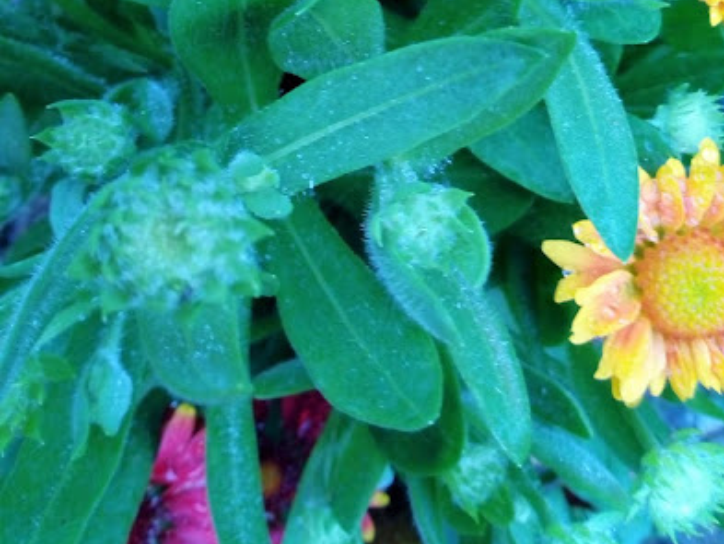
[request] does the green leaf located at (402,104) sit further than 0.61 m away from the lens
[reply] no
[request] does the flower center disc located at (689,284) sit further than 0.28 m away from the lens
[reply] yes
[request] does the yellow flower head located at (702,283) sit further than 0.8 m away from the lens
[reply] no
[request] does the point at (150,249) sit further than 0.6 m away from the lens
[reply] no
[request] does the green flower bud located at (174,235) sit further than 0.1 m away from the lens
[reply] yes
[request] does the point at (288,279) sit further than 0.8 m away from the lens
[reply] no
